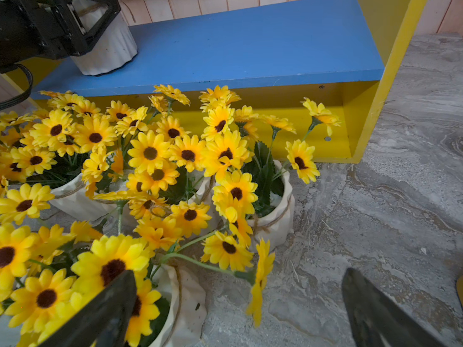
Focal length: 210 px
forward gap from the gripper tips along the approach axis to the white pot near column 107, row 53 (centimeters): 27.9
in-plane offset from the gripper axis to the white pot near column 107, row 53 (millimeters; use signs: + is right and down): [-197, -82]
